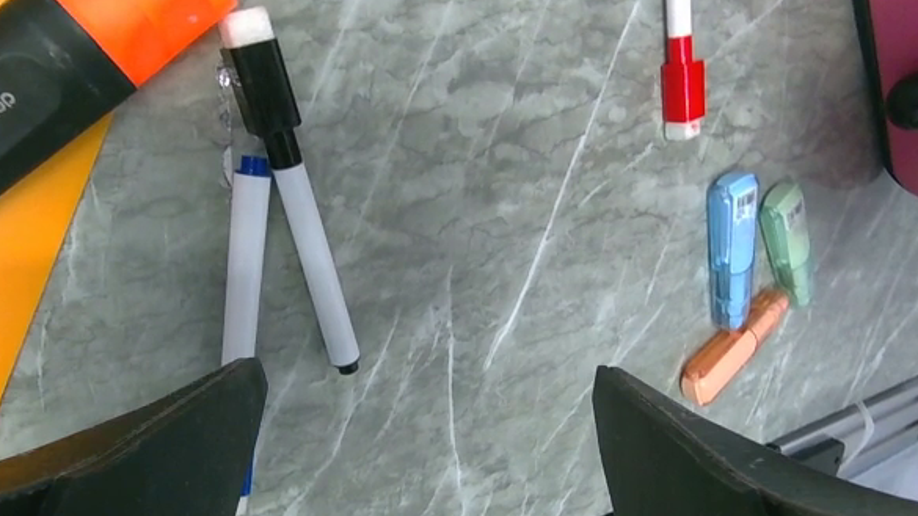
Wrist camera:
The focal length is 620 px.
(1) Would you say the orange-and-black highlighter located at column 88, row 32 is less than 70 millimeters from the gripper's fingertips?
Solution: no
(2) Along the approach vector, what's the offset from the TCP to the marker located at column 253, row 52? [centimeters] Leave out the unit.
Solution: 6.6
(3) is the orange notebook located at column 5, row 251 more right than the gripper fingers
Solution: no
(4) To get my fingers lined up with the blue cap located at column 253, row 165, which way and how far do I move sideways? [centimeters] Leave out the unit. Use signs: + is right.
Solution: -4.9
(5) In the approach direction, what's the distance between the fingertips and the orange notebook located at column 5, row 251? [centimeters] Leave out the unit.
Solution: 2.1
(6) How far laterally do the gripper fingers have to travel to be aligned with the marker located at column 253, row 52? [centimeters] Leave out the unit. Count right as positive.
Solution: -4.5
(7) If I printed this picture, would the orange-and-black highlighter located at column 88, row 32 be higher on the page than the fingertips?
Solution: yes
